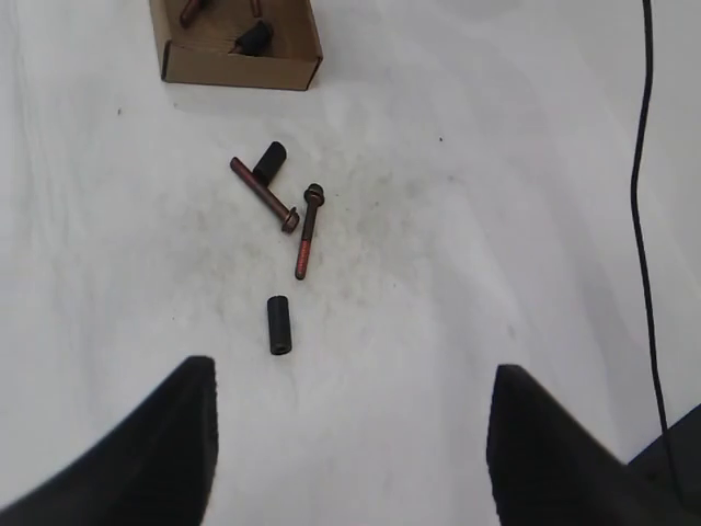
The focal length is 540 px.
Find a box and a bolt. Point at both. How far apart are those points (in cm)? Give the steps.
Box: at (193, 55), depth ~ 40.2 cm
Bolt: at (286, 214), depth ~ 41.3 cm
Offset across the image ~ 13.5 cm
Depth offset = 41.3 - 40.2 = 1.1 cm
Distance = sqrt(offset across the image**2 + depth offset**2) = sqrt(13.5**2 + 1.1**2) = 13.5 cm
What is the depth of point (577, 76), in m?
0.683
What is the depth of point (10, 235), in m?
0.344
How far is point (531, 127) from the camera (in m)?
0.602
